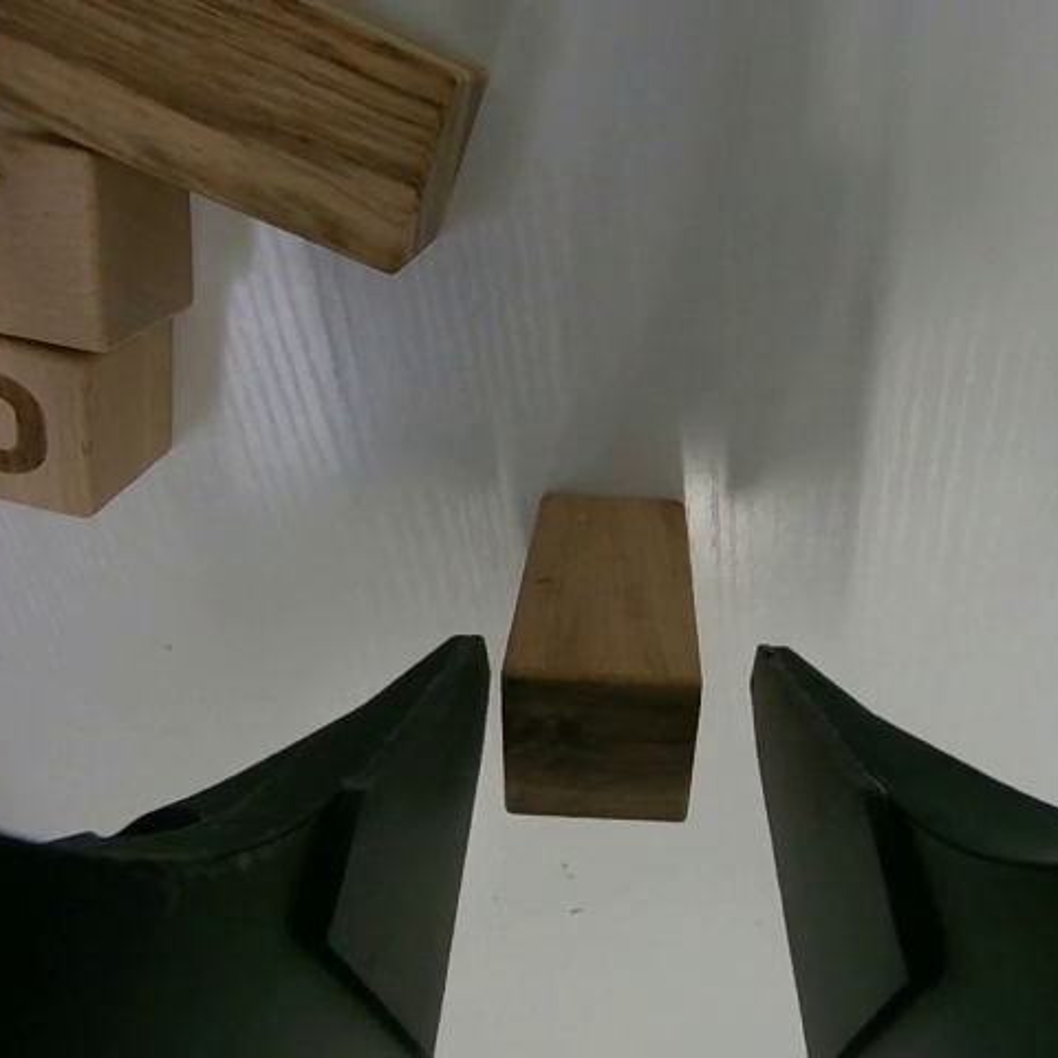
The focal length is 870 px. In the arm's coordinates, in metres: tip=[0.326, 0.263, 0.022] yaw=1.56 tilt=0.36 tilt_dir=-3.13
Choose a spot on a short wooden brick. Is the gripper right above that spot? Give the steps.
Short wooden brick: pixel (602, 640)
Where the gripper would land: (612, 665)
Offset right in the image ≈ -0.001 m
Offset up in the image ≈ 0.013 m
Image right, in the arm's axes = (cos(yaw), sin(yaw)) = (cos(1.56), sin(1.56)) = (0.011, 1.000)
Image up, in the arm's axes = (-sin(yaw), cos(yaw)) = (-1.000, 0.011)
Move = offset right * image right + offset up * image up = -0.001 * (0.011, 1.000) + 0.013 * (-1.000, 0.011) = (-0.013, -0.001) m
New position = tip + move = (0.326, 0.263) + (-0.013, -0.001) = (0.313, 0.262) m
Distance to move = sqrt((-0.013)^2 + (-0.001)^2) = 0.013 m
Lined up (within 0.02 m)? 0.013 < 0.02, so yes
